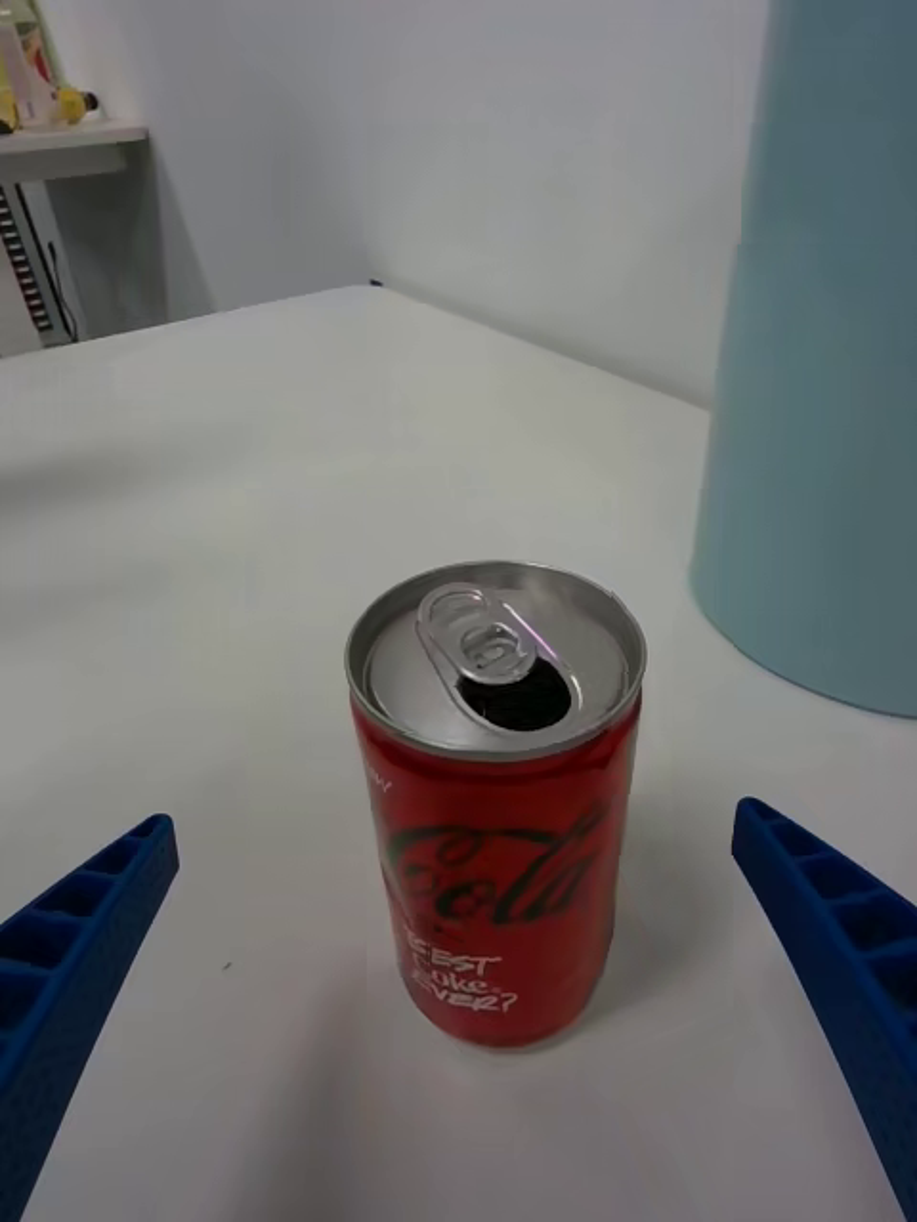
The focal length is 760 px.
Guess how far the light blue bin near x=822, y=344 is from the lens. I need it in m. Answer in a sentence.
The light blue bin near x=822, y=344 is at a depth of 0.209 metres.
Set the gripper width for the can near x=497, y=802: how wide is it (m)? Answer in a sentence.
The real width of the can near x=497, y=802 is roughly 0.047 metres.
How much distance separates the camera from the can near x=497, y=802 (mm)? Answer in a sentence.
From the viewpoint of this photo, the can near x=497, y=802 is 119 millimetres away.
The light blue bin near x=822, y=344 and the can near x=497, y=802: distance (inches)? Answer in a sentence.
In the real scene, the light blue bin near x=822, y=344 and the can near x=497, y=802 are separated by 6.7 inches, point to point.
